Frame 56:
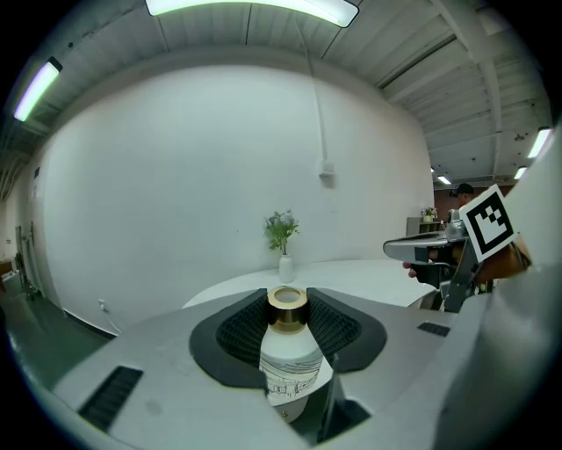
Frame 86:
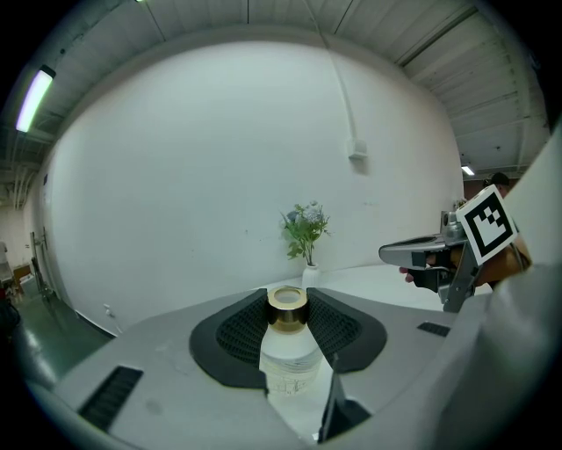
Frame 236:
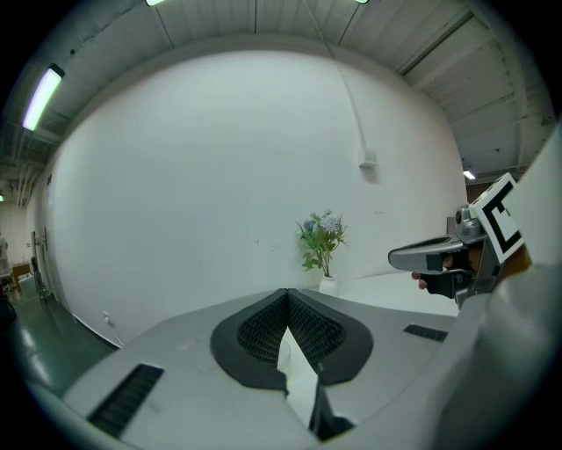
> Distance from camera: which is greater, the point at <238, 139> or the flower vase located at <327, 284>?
The point at <238, 139>
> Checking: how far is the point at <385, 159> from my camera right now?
Approximately 55.3 cm
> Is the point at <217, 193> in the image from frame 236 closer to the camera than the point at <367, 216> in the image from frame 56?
Yes
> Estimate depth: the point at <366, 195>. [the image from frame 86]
Approximately 56.3 cm
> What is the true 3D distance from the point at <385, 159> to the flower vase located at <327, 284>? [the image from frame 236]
Approximately 69.2 cm
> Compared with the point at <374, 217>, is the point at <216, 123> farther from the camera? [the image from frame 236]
No
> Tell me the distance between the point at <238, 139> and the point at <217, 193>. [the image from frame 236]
Approximately 23.9 cm
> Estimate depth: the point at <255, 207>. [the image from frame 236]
Approximately 48.6 cm
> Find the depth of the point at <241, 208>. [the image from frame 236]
Approximately 48.0 cm
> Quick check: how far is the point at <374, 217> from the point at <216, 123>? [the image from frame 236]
Approximately 82.4 cm
